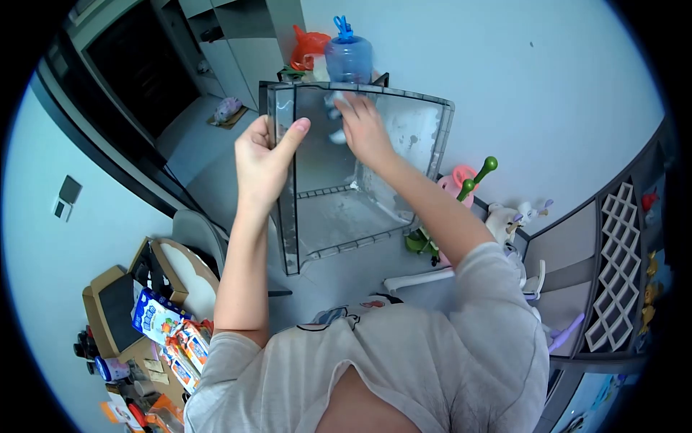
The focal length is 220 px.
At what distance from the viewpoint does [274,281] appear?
1348 millimetres

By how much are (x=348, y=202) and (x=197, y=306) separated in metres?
0.676

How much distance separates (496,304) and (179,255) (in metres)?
1.011

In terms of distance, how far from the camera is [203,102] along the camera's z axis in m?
2.318

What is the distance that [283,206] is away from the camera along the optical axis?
0.929ft

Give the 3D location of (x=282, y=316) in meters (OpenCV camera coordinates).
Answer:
(-0.438, 0.751, 1.467)

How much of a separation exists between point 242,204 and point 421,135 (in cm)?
33.9

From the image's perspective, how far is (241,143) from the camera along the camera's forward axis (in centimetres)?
21.5

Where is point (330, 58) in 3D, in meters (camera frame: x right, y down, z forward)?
(-0.060, -0.797, 0.932)

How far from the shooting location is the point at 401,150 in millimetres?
438

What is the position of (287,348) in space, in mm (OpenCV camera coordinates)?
(-68, 166, 234)

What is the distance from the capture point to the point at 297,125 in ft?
0.723

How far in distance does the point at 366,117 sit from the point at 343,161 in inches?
9.29

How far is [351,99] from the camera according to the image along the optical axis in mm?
366

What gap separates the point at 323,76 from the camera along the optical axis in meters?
1.039

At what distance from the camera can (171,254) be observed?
0.732 metres
